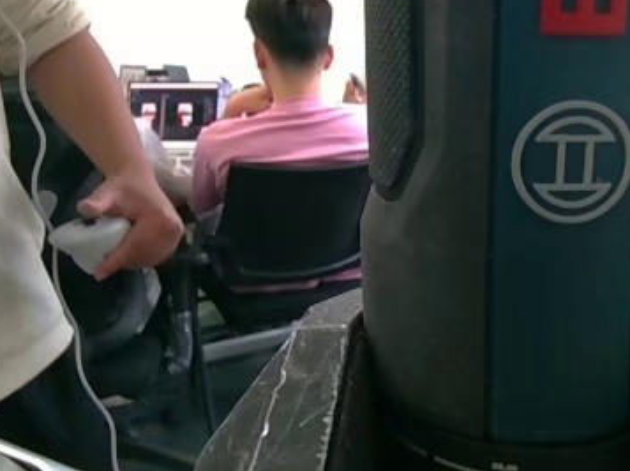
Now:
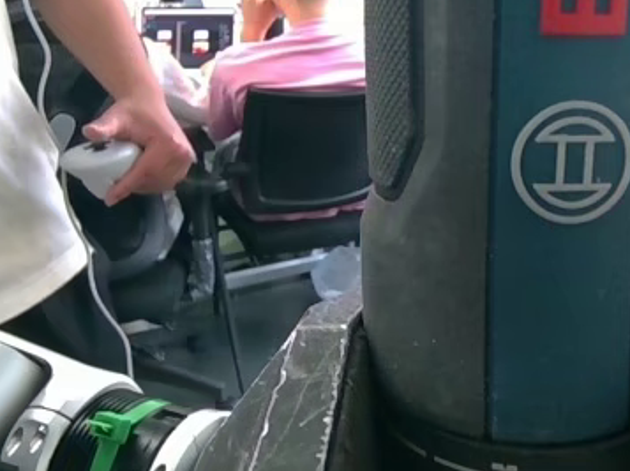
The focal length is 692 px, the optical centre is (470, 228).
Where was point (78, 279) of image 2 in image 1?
[59, 362]
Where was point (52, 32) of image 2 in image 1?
[46, 112]
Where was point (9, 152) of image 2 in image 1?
out of view
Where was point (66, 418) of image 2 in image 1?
out of view
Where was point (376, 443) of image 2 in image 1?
on the gripper
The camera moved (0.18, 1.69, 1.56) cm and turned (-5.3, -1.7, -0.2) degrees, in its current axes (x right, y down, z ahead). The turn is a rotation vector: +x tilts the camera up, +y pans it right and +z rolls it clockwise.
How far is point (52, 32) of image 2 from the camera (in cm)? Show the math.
In image 1: (46, 112)
Lens distortion: too large to triangulate
Depth by eye ≈ 69.4 cm
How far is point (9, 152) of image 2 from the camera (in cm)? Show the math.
In image 1: out of view, so can't triangulate
Depth by eye ≈ 61.3 cm
